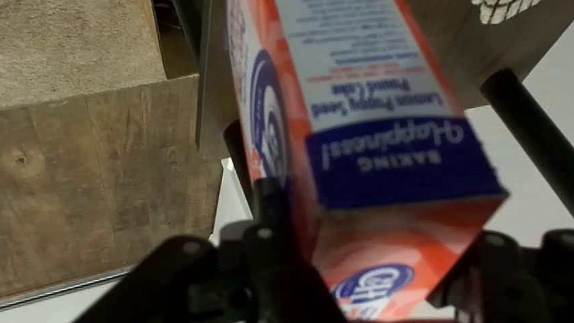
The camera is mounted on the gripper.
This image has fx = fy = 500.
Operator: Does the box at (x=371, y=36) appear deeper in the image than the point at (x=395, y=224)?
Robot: yes
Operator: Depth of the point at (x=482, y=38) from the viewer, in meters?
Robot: roughly 0.38 meters
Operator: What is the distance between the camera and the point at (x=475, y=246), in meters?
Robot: roughly 0.13 meters
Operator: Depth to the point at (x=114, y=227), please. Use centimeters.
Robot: roughly 197 centimeters
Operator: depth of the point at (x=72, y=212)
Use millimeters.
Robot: roughly 1756 millimeters
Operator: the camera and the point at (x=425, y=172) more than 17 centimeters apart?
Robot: no
